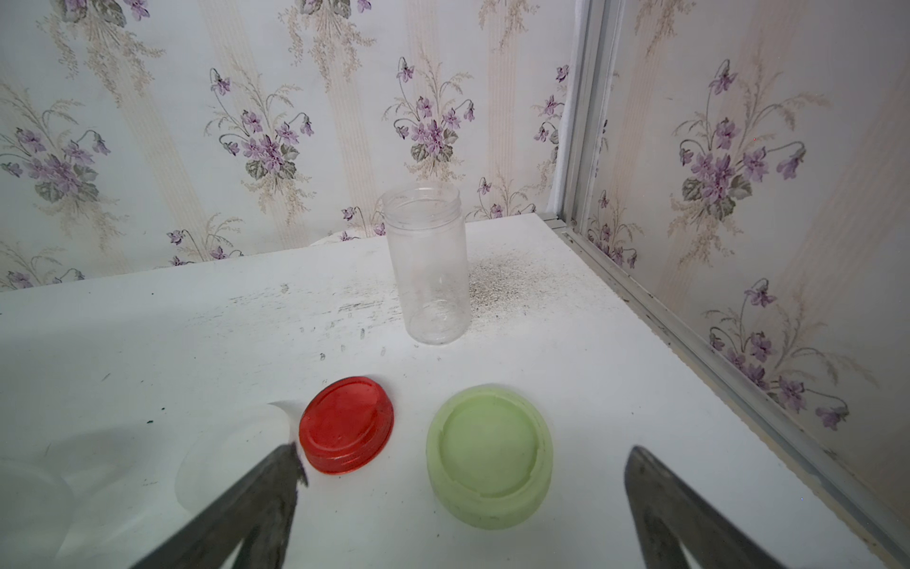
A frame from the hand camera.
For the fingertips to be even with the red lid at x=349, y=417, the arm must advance 9.5 cm.
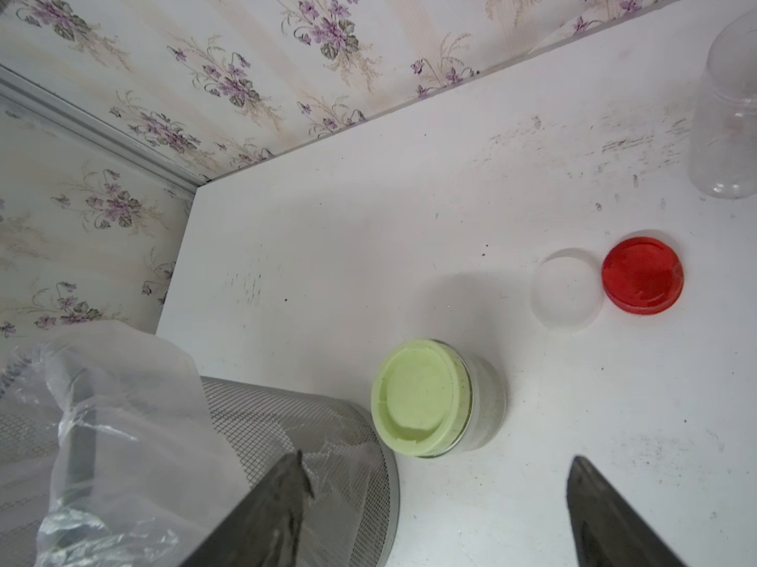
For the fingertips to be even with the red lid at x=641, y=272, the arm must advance 21.7 cm.
